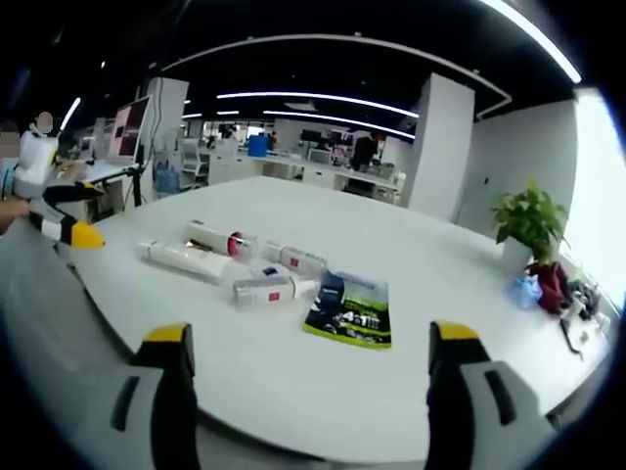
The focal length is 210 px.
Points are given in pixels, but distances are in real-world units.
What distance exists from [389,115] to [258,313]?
5928 millimetres

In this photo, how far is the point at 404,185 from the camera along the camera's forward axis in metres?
2.823

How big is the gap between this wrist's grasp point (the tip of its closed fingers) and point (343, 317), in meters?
0.150

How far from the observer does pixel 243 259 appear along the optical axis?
0.362 metres

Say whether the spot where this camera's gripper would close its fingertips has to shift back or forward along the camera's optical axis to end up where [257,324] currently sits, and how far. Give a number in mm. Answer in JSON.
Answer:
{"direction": "forward", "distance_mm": 105}

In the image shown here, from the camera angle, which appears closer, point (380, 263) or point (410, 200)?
point (380, 263)

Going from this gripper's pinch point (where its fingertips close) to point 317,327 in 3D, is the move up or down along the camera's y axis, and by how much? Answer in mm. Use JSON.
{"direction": "down", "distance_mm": 63}

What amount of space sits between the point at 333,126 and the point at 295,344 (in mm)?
5831

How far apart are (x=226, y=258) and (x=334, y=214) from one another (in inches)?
18.23

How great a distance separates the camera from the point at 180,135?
9.823 feet

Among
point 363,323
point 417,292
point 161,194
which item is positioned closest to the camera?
point 363,323

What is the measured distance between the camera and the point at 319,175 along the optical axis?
2.439 meters

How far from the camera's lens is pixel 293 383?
0.166 metres

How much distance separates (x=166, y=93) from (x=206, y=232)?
497.2cm

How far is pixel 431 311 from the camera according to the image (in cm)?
29.5

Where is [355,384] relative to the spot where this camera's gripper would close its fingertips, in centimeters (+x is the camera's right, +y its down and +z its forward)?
(3.6, 10.3, 4.3)

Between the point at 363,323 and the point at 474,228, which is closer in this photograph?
the point at 363,323

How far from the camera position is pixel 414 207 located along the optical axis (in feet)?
8.257

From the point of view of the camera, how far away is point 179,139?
9.464ft

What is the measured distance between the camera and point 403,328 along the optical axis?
10.08 inches

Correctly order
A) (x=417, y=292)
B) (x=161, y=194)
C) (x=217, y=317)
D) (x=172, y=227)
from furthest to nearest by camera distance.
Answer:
(x=161, y=194), (x=172, y=227), (x=417, y=292), (x=217, y=317)

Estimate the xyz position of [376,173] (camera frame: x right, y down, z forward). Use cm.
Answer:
(122.5, -113.2, 361.3)

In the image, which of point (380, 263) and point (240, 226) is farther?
point (240, 226)

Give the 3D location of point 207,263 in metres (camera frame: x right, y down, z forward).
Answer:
(-0.163, 0.047, 0.295)

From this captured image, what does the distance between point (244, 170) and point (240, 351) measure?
2.869 metres

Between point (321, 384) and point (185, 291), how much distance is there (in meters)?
0.223

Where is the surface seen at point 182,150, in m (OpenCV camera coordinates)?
(-2.278, -1.487, 2.913)
